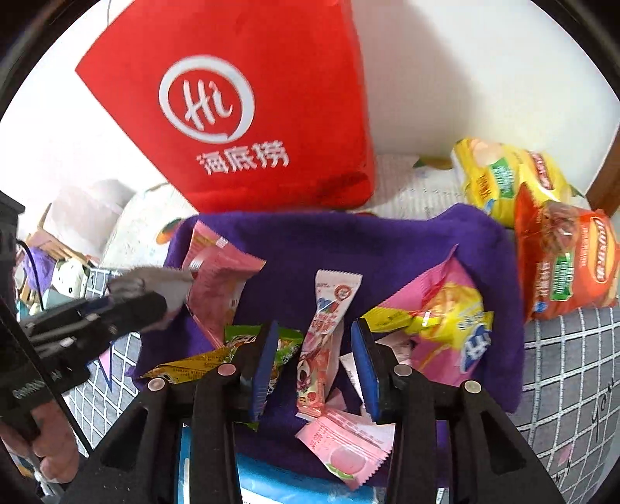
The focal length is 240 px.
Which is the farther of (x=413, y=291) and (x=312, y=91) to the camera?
(x=413, y=291)

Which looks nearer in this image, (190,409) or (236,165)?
(190,409)

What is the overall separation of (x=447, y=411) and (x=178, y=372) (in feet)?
0.605

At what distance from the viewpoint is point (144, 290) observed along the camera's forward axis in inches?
4.37

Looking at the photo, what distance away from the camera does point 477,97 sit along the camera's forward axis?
182mm

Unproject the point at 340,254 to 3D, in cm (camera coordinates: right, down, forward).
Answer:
(2.3, -0.8, 21.3)

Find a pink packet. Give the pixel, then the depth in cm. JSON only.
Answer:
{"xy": [217, 279], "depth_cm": 18.3}

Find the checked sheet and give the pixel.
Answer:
[561, 349]

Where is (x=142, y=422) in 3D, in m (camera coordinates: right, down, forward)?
(-0.054, 0.050, 0.047)

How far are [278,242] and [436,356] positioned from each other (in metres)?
0.169

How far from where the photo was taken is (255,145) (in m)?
0.175

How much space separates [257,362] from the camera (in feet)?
0.273

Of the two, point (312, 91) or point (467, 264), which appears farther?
point (467, 264)

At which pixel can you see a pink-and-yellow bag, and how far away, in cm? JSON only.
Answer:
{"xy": [445, 310], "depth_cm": 12.0}

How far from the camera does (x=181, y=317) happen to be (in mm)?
226

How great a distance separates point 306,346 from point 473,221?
17.6cm

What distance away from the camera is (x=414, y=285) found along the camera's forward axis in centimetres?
16.3

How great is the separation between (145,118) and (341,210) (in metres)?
0.220

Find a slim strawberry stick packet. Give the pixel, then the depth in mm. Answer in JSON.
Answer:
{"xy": [328, 333], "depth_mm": 175}

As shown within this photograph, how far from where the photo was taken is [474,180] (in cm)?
19.6

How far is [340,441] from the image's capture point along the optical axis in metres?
0.126
